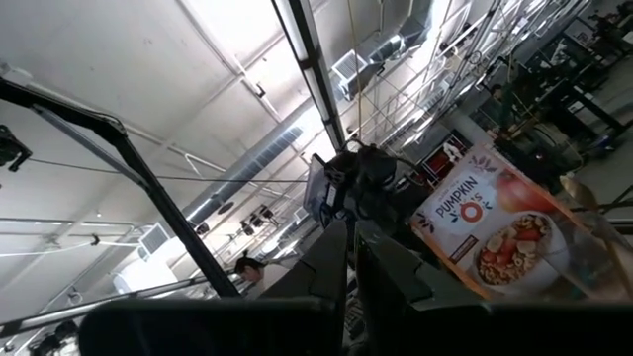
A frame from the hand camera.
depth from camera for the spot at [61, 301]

373.6 cm

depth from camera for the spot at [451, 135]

527.7 cm

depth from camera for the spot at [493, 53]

529.5 cm

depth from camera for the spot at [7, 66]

175.7 cm

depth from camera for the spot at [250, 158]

391.1 cm

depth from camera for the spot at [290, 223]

532.3 cm

